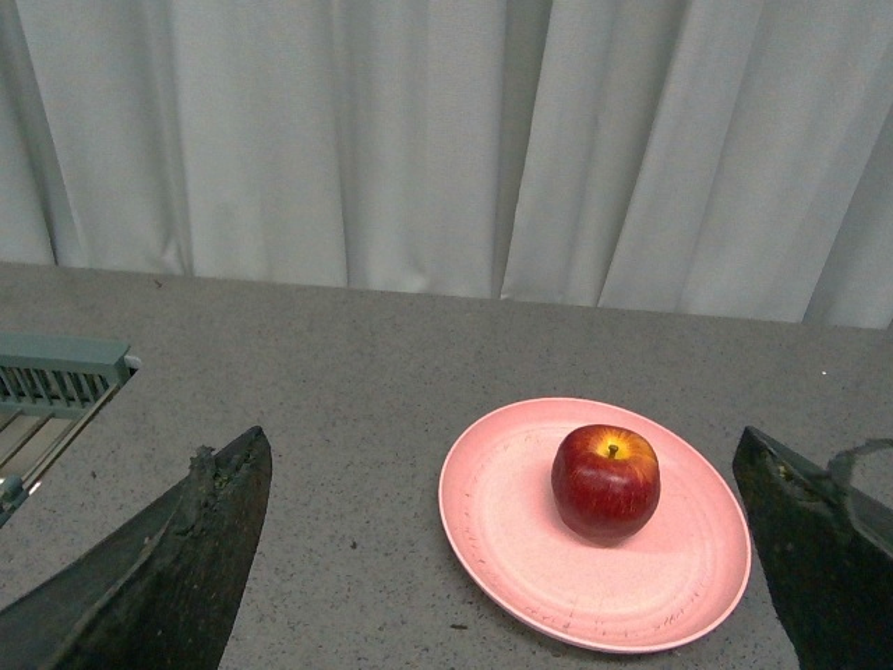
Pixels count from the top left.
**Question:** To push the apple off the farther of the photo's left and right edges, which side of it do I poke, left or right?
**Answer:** right

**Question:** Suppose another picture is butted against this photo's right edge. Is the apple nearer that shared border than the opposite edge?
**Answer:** yes

